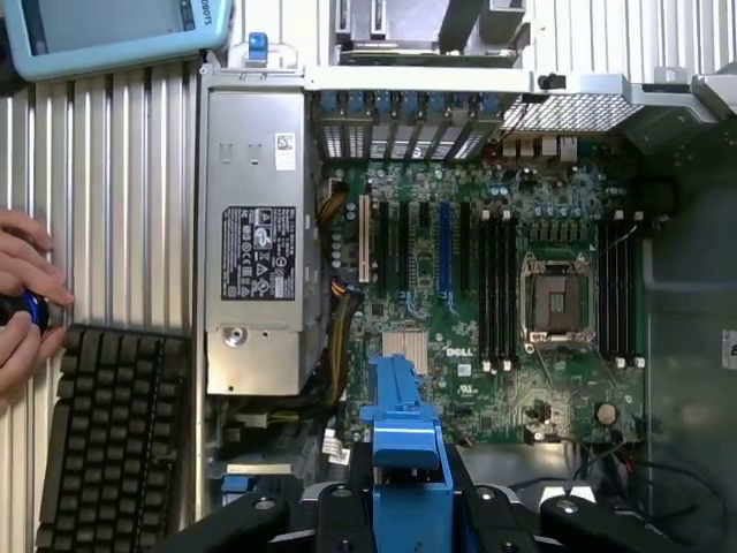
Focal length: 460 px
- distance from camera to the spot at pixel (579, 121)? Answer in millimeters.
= 394
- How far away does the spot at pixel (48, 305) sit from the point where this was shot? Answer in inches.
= 18.4
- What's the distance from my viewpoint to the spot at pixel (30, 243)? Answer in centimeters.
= 46.3
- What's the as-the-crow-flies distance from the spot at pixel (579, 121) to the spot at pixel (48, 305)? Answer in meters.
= 0.548
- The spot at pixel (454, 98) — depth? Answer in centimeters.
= 33.4
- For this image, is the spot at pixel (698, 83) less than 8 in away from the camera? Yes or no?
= No.
